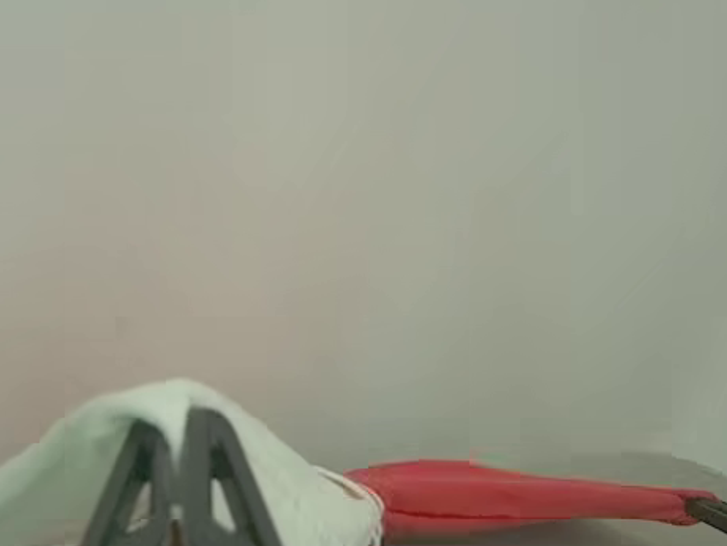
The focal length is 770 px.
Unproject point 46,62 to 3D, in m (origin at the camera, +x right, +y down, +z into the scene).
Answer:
(-0.145, -0.099, 0.352)

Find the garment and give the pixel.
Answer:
[38, 500]

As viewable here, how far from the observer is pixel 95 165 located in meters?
0.39

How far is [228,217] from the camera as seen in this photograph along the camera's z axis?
1.519 feet

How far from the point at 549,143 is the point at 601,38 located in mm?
75

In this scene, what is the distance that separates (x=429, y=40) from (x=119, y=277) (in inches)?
9.47

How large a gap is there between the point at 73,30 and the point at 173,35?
54mm

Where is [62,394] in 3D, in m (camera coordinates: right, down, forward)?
(-0.174, 0.068, 0.425)

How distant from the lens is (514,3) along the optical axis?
55.8cm

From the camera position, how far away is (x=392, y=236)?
0.56 m

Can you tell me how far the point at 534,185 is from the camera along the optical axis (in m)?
0.64

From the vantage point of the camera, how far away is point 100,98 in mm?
378

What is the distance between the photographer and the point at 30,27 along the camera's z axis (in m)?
0.34

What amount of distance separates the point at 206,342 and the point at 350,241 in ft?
0.39

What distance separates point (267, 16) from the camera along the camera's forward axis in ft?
1.42

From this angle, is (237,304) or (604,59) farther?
(604,59)
